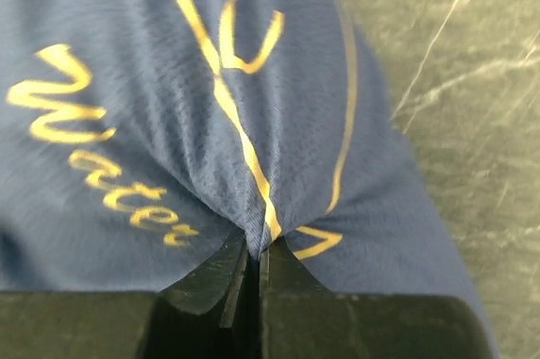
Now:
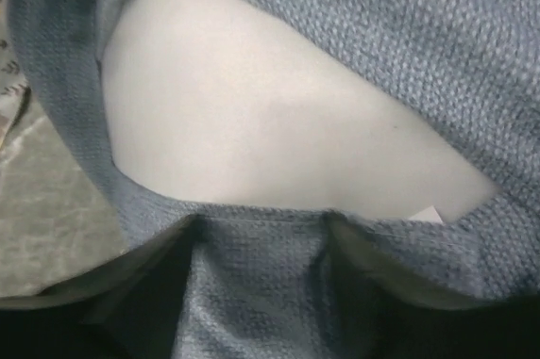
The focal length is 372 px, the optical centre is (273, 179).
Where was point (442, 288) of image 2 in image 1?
on the gripper
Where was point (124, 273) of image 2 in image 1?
on the gripper
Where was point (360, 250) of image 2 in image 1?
on the gripper
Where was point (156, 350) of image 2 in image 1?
on the gripper
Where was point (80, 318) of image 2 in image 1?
on the gripper
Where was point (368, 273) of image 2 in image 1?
on the gripper
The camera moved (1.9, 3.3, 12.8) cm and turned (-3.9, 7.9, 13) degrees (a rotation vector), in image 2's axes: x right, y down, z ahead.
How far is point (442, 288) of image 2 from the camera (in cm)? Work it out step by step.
Same point in image 1: it moves with the camera, so can't triangulate
Depth by eye ~ 7.8 cm
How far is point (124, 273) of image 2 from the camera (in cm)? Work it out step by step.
Same point in image 1: it moves with the camera, so can't triangulate
Depth by eye ~ 8.7 cm
